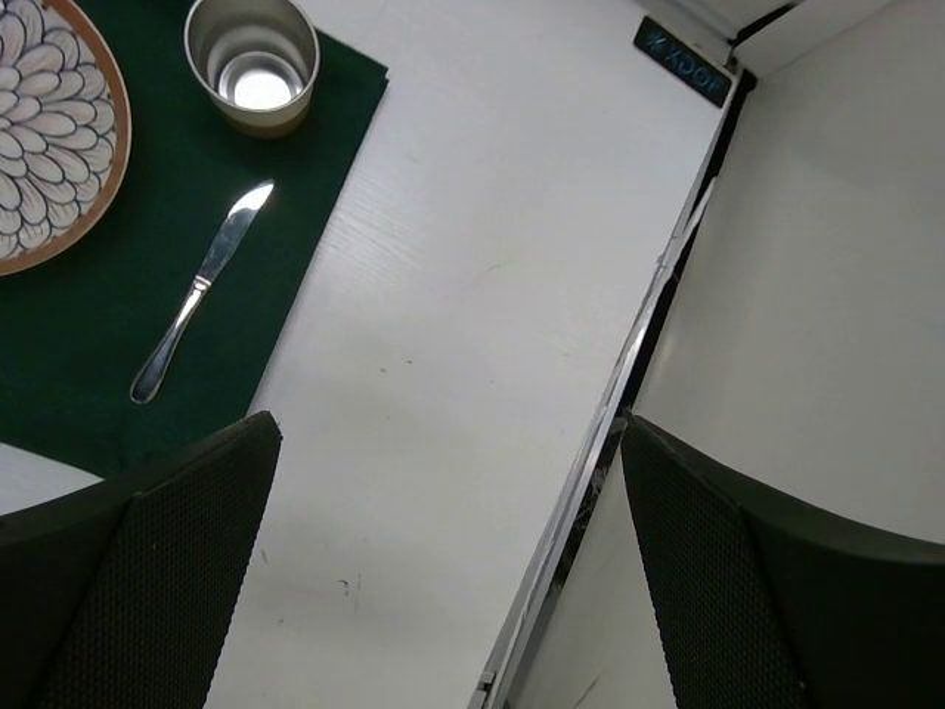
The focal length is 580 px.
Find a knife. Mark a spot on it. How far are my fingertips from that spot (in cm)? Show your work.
Where the fingertips would meet: pixel (448, 427), depth ≈ 14.9 cm
Knife: pixel (145, 384), depth ≈ 41.2 cm
Ahead = object depth - fingertip depth = 41.2 - 14.9 = 26.3 cm
Right of the fingertips ≈ -22.9 cm
Down from the fingertips ≈ -0.1 cm
Distance = √(ahead² + right² + down²) = √(26.3² + (-22.9)² + (-0.1)²) = 34.9 cm
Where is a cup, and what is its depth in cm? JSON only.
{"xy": [254, 55], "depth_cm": 42.2}
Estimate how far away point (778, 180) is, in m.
0.511
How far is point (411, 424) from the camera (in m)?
0.480
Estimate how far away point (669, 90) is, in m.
0.538
